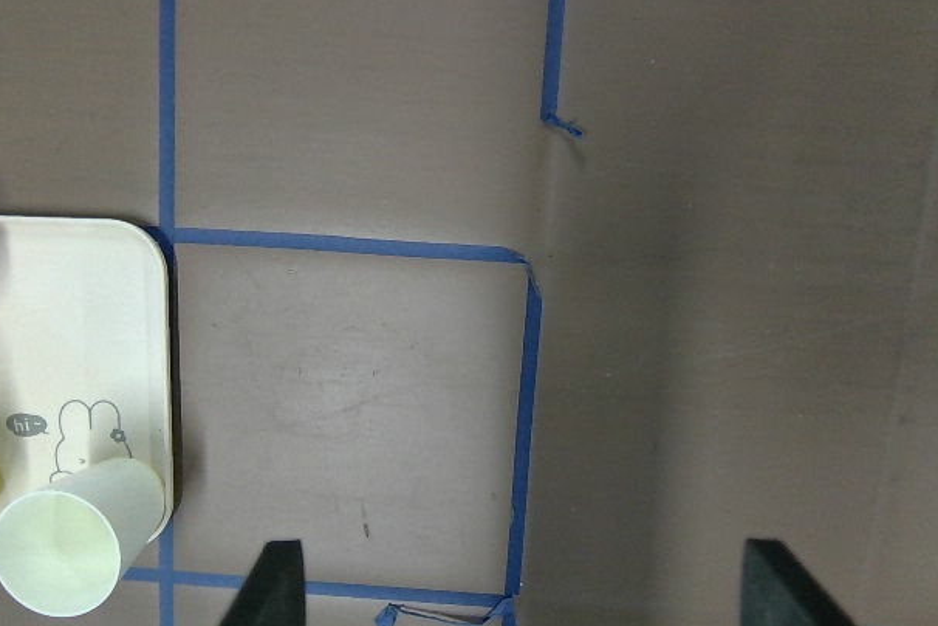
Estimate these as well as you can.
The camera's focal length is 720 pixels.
In the camera image, which side of the printed rabbit drawing, left or right, is the one farther from the gripper?
left
Does the left side of the frame lie nearer to the white cup than the right side does?
yes
In a y-up frame laid over the photo, is the y component of the offset vector from the printed rabbit drawing toward the white cup positive or negative?
negative
